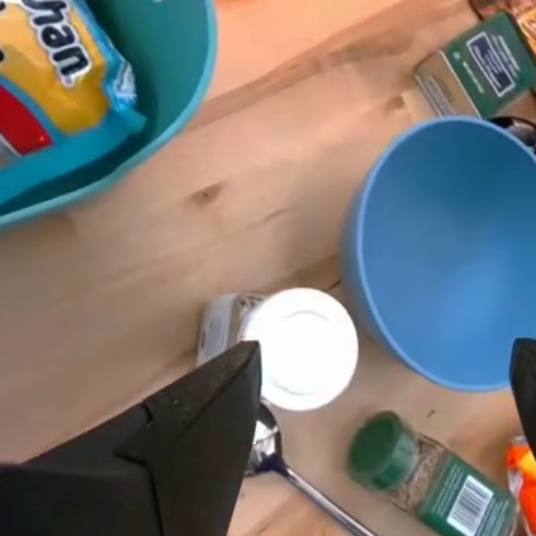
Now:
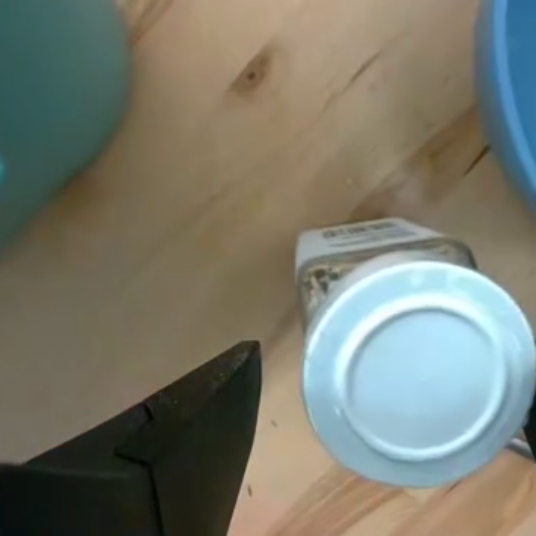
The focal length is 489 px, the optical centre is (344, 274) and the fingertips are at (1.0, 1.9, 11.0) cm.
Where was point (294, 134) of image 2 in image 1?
[220, 238]
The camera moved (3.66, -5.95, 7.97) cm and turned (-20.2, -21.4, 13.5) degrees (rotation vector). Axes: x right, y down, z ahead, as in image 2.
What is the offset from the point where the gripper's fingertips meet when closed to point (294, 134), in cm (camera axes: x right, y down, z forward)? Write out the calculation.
In image 1: (220, 238)
Lens distortion: small
With the camera's turn undone = (220, 238) rotated by (20.2, 21.4, -13.5) degrees = (376, 66)
Parallax in x = 376 - 294 = 82 px
Pixels from centre = 376 - 344 = 32 px
Depth = (focal length * move right - pixels from centre * move ahead) / parallax = (489 * 3.66 - 32 * 7.97) / 82 = (1789.74 - 255.04) / 82 = 1534.7 / 82 = 18.7 cm
Right of the camera = (x - centre x) * depth / focal length = (294 - 344) * 18.7 / 489 = -1.9 cm
Down from the camera = (y - centre y) * depth / focal length = (134 - 274) * 18.7 / 489 = -5.4 cm
From the fingertips = (right, down, depth) - fingertips = (-1.9, -5.4, 18.7) - (1.0, 1.9, 11.0) = (-2.9, -7.3, 7.7) cm
Would closing now pinch that exact spot? no
